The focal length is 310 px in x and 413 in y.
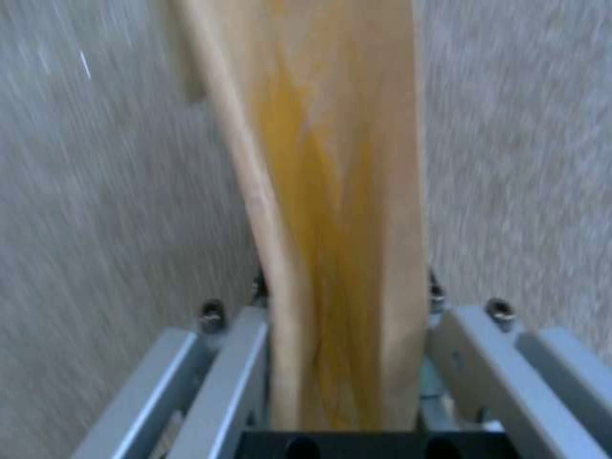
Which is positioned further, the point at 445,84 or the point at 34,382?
the point at 445,84

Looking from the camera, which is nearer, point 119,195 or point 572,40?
point 119,195

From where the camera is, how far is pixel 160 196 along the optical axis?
6.47 inches

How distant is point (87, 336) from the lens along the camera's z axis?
0.153 m

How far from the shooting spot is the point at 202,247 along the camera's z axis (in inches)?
6.47

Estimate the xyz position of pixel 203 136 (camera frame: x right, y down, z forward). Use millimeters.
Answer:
(-59, -40, 171)

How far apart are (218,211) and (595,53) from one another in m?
0.261

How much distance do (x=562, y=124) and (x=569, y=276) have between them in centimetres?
7.5

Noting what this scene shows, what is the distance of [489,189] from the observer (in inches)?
7.46

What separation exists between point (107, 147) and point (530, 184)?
0.250 meters

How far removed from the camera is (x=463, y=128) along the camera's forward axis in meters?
0.192

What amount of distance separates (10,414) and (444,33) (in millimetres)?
284

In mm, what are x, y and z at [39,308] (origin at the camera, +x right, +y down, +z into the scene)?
(-134, 29, 151)

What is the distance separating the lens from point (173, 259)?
0.162 metres

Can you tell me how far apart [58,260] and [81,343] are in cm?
3.4

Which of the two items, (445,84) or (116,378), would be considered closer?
(116,378)

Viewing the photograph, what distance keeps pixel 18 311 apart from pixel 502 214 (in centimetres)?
26.7

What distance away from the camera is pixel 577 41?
209 millimetres

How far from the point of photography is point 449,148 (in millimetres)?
189

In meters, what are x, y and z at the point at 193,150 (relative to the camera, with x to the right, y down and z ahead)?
(-0.063, -0.034, 0.169)

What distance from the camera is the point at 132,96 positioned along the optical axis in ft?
0.551
